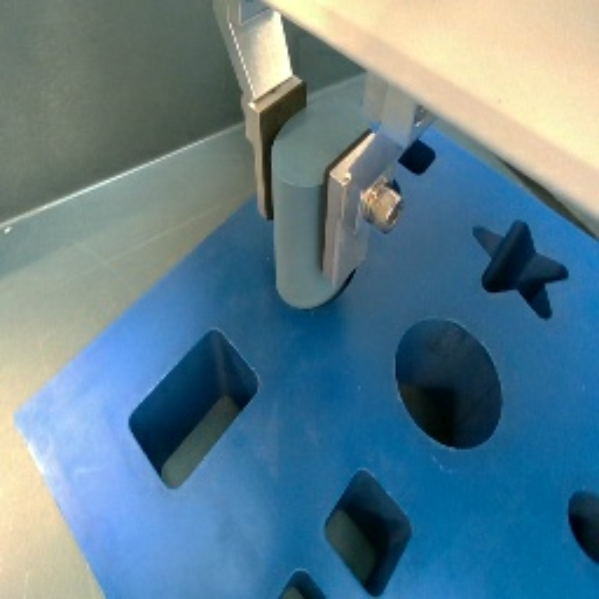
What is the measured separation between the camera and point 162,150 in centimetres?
26.4

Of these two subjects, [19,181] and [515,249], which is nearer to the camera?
[515,249]

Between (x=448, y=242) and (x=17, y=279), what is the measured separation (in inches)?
9.39

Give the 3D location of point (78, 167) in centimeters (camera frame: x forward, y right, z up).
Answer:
(24.0, -14.2, 6.6)

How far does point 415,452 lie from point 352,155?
80mm

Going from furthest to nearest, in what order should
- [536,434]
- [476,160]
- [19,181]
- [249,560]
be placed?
1. [19,181]
2. [476,160]
3. [536,434]
4. [249,560]

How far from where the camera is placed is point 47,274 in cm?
21.4

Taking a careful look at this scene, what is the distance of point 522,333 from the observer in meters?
0.153

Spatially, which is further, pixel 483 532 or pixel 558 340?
pixel 558 340

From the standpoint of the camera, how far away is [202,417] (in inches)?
6.73

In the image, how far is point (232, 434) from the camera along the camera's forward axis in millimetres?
129

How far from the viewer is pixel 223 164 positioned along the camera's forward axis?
0.866 feet

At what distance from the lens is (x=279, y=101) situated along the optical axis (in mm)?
124

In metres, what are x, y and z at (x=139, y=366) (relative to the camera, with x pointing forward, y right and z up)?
(0.138, -0.058, -0.019)

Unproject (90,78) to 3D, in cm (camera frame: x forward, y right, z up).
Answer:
(22.3, -12.5, 10.2)

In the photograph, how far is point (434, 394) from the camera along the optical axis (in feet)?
0.579

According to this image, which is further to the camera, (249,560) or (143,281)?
(143,281)

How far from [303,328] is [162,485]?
0.219ft

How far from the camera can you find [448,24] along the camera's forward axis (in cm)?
6.8

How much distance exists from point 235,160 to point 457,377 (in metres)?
0.187

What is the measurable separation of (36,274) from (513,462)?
251 mm

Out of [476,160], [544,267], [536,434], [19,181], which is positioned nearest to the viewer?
[536,434]

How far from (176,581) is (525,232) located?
0.189 meters
